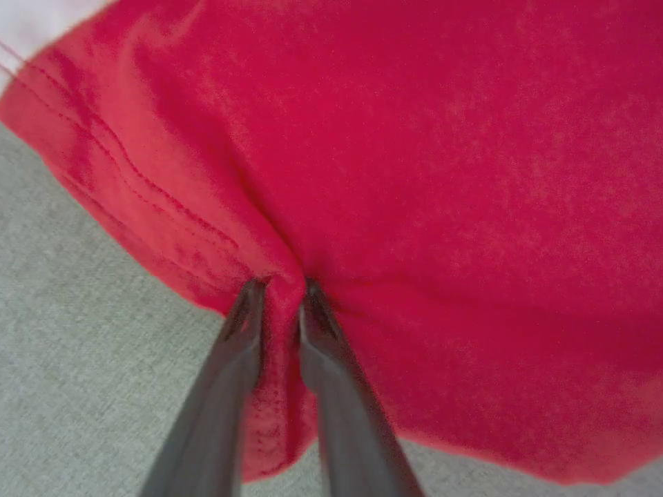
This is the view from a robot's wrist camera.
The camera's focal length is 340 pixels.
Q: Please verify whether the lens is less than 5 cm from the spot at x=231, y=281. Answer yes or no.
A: No.
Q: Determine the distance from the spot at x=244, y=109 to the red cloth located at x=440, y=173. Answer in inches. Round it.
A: Approximately 3 in.
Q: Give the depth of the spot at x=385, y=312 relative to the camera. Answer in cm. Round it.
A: Approximately 11 cm.
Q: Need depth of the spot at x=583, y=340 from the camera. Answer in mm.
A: Approximately 116 mm.
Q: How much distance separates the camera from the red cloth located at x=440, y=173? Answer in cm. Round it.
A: Approximately 11 cm.
